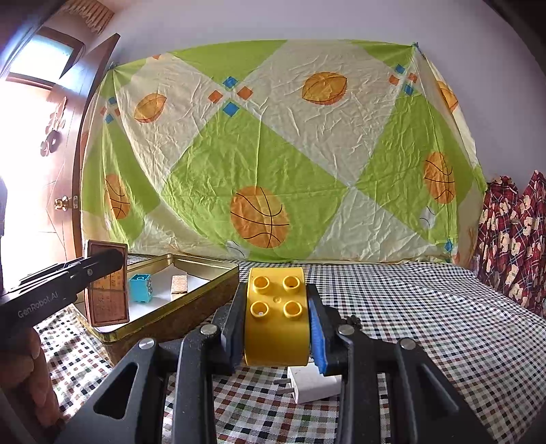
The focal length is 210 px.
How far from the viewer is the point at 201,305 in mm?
270

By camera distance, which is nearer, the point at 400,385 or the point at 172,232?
the point at 400,385

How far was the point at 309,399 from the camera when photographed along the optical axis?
13.5cm

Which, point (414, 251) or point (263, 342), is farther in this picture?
point (414, 251)

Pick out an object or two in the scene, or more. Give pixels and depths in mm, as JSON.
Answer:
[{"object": "white plug adapter", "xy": [312, 384], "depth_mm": 139}, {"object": "yellow studded brick", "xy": [276, 318], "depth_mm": 95}, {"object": "checked tablecloth", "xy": [427, 307], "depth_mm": 277}]

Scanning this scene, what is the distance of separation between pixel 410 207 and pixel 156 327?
0.62 m

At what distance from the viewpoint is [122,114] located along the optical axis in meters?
0.52

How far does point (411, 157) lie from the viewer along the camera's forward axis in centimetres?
47.7

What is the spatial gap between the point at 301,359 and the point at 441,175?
0.66 metres

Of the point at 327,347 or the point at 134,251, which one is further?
the point at 134,251

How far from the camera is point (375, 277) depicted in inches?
17.28

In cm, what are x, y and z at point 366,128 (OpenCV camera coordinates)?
(25.0, -29.1, 48.3)

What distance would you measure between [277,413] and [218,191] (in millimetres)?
510

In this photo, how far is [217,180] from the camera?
1.747 feet

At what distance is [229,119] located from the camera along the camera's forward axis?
0.51 meters

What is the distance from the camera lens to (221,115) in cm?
50.8

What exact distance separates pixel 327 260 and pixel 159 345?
0.51 m

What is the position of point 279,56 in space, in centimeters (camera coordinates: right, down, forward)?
(1.4, -54.8, 47.0)
